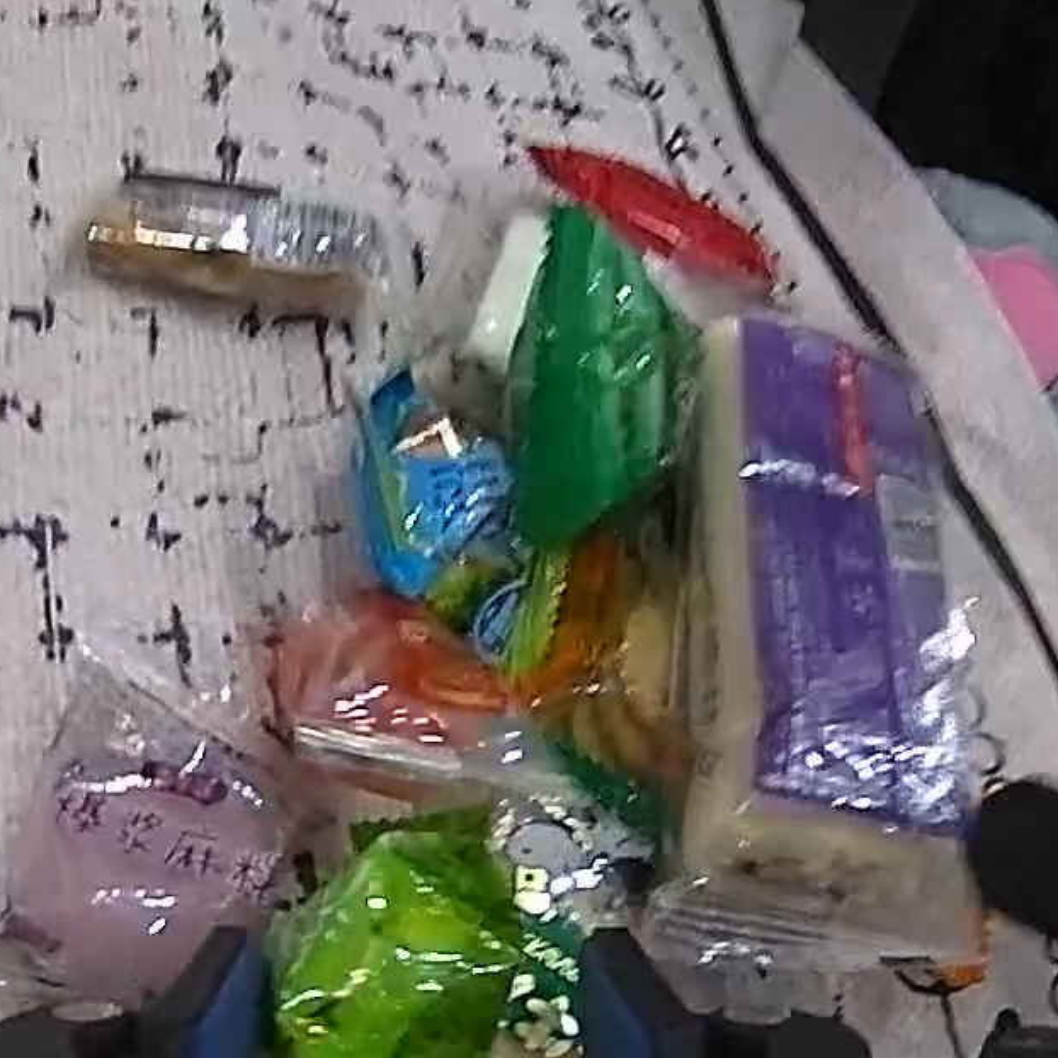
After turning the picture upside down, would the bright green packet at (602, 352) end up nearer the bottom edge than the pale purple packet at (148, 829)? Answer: yes
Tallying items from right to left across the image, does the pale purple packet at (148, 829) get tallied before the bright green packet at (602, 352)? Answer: no
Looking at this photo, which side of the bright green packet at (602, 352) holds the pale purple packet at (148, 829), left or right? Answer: left
